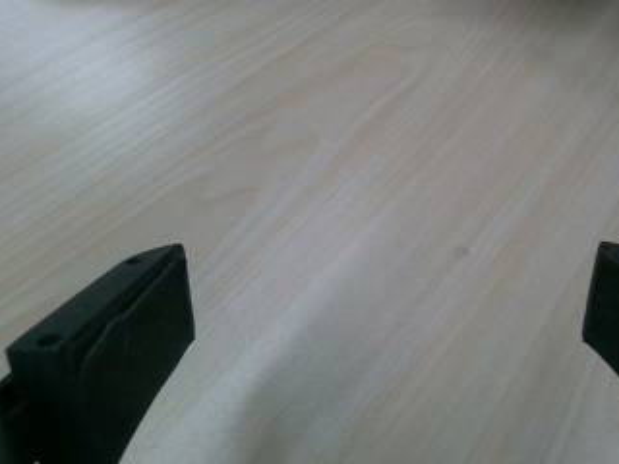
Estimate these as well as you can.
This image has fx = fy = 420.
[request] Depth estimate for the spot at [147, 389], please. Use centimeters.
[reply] 8.0cm
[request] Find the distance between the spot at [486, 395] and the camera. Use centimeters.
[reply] 14.6cm
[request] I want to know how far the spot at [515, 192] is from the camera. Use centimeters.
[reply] 18.8cm
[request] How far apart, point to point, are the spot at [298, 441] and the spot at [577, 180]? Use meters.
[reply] 0.170m
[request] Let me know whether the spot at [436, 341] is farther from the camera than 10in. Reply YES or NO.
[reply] NO
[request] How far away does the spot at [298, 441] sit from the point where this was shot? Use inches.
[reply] 5.5in
